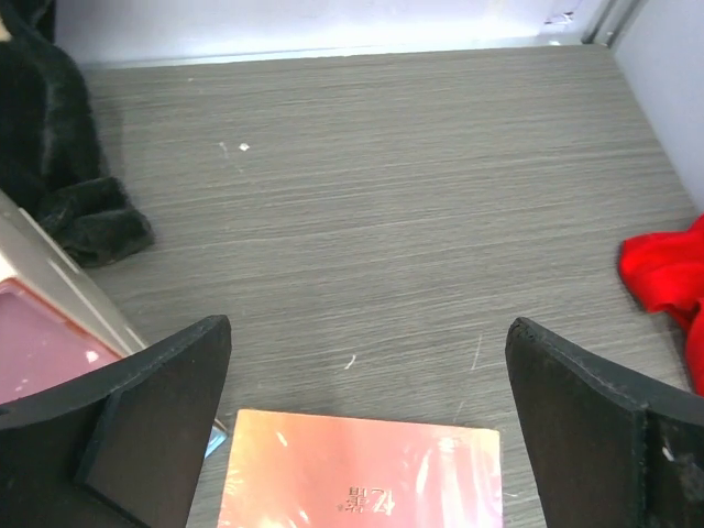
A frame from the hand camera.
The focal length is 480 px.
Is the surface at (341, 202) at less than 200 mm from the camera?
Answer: Nope
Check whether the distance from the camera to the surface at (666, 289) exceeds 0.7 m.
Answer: Nope
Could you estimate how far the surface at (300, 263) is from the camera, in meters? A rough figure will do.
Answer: ~0.37 m
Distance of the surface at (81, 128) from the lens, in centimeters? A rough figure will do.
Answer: ~35 cm
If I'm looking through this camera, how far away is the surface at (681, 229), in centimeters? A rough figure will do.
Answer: ~40 cm
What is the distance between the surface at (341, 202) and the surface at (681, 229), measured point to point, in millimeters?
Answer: ~300 mm
